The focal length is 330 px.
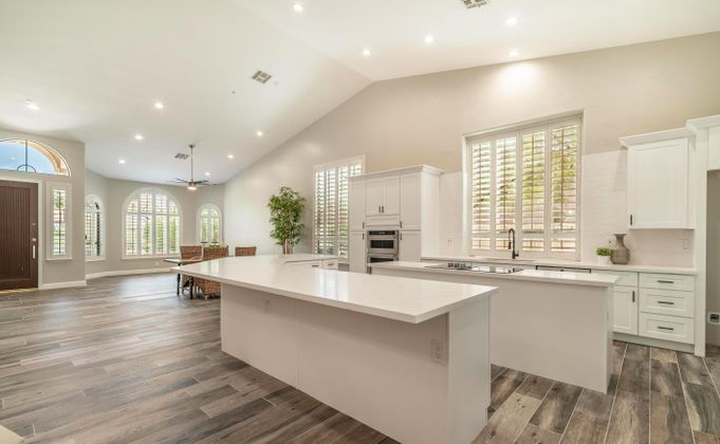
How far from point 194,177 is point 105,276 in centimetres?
375

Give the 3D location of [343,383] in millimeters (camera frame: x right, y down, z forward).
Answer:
(-120, 1126, 2263)

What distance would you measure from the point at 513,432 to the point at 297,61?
5.85 meters

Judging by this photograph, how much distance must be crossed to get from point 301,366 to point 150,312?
12.5 ft

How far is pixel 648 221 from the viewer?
3.77 meters

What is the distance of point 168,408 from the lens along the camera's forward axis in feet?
7.60

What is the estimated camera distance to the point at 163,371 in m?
2.93

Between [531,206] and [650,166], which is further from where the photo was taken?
[531,206]

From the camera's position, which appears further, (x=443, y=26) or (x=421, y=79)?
(x=421, y=79)

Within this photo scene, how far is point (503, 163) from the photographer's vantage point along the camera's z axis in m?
5.10

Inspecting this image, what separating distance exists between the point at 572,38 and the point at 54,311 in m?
8.43

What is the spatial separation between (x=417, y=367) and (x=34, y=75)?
22.7ft

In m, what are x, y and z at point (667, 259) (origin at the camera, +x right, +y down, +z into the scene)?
(3.58, 0.44, 3.83)

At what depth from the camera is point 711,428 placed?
2.11m

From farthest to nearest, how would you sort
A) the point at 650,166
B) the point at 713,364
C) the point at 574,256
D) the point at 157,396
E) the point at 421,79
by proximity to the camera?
the point at 421,79
the point at 574,256
the point at 650,166
the point at 713,364
the point at 157,396

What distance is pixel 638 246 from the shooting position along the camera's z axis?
4.00 m

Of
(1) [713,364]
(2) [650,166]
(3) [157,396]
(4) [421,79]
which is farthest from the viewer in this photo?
(4) [421,79]

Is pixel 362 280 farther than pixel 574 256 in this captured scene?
No

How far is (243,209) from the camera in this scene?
10.2 metres

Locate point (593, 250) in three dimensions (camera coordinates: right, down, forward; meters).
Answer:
(3.03, 0.37, 4.27)

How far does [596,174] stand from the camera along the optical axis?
4257 mm

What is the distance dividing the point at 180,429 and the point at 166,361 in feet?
4.34

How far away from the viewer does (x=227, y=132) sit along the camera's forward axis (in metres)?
7.62
